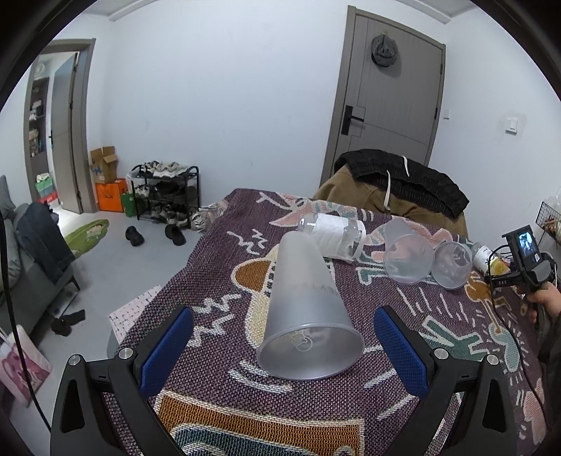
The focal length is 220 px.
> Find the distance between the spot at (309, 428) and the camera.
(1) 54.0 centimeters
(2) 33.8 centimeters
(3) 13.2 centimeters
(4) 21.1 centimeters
(3) 13.2 centimeters
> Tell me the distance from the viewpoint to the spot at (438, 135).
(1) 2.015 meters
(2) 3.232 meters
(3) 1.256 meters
(3) 1.256 meters
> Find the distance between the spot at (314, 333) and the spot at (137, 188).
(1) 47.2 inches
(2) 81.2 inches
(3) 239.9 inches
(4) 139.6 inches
(2) 81.2 inches
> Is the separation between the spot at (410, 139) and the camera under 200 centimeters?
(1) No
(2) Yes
(2) Yes
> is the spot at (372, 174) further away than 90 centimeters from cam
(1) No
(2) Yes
(1) No
